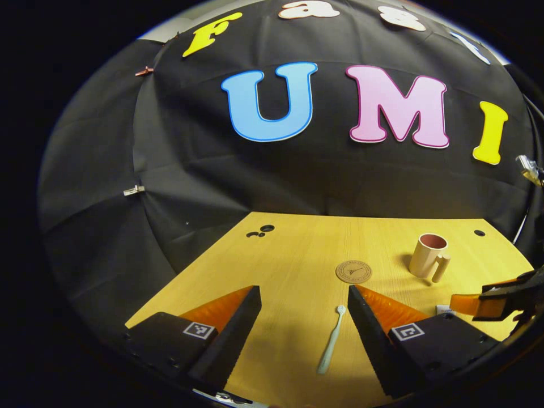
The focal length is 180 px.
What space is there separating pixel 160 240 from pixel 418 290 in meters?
0.892

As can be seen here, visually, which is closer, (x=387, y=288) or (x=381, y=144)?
(x=387, y=288)

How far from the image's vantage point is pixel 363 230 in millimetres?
544

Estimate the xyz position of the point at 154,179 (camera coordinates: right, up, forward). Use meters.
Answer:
(-0.489, 0.114, 0.625)

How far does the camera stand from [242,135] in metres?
0.573

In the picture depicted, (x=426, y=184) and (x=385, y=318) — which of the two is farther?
(x=426, y=184)

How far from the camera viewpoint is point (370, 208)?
1.952 feet

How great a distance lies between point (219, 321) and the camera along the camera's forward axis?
9.0 cm

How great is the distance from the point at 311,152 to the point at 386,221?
40.0 cm

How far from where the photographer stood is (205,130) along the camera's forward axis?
0.610m

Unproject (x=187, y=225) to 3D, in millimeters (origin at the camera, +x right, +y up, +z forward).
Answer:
(-371, -103, 728)

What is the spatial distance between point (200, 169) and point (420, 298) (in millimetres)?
828

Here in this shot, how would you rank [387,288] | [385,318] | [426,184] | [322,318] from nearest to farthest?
[385,318] → [322,318] → [387,288] → [426,184]

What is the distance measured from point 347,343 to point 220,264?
0.380 m

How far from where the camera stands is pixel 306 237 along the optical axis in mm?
554

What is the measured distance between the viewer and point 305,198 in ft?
2.171

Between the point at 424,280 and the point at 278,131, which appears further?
the point at 278,131

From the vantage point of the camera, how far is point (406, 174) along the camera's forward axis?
0.480 metres

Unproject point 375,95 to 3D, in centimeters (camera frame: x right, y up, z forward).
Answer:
(28.9, 38.2, 38.9)

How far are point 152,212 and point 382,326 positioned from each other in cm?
80.6

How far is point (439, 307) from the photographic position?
0.181 m

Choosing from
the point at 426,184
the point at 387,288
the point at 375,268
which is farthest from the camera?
the point at 426,184

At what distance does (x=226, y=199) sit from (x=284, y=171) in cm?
27.5
